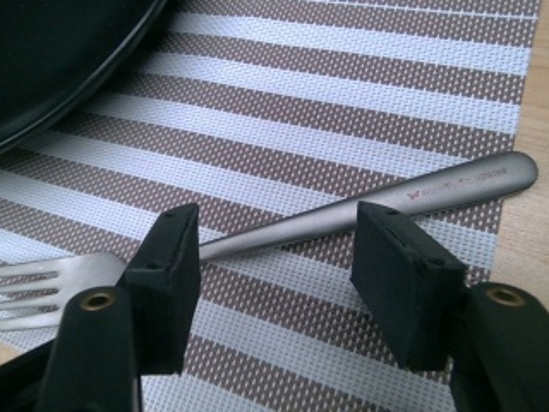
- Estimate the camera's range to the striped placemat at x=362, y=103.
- Around 13.5 centimetres.
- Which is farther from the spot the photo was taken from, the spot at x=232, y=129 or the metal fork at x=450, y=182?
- the spot at x=232, y=129
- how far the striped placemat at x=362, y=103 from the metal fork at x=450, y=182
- Estimated: 4.1 centimetres.
